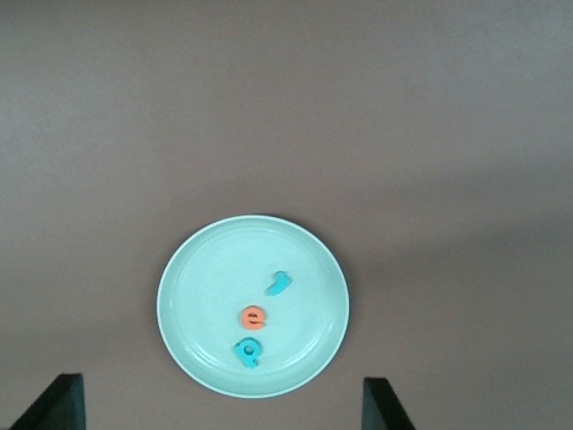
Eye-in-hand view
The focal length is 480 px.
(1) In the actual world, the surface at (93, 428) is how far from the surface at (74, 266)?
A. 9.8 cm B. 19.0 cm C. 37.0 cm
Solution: B
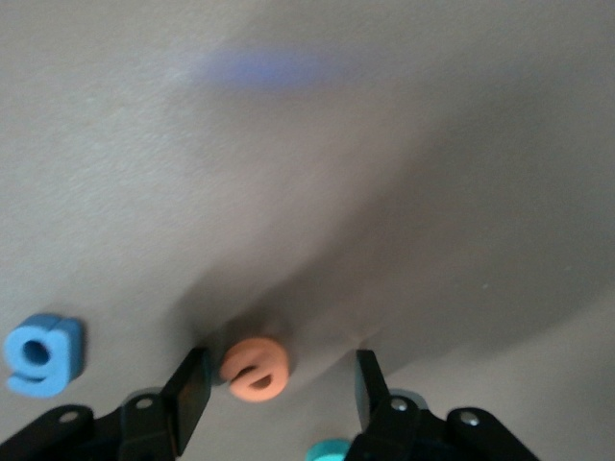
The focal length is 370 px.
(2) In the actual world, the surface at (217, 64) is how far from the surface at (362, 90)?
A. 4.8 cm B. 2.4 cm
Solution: A
